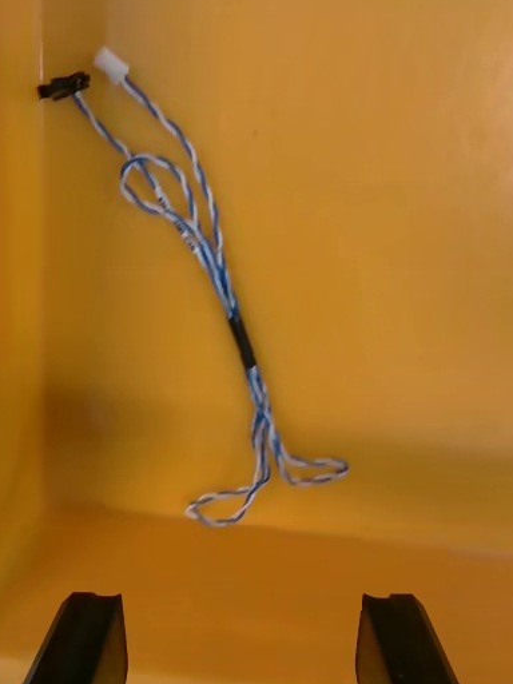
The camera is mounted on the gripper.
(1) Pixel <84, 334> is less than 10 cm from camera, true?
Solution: no
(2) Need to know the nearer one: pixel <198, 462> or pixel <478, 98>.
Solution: pixel <478, 98>
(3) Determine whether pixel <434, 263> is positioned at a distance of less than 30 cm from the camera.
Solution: yes
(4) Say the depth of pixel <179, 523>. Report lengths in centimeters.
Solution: around 20.6 cm
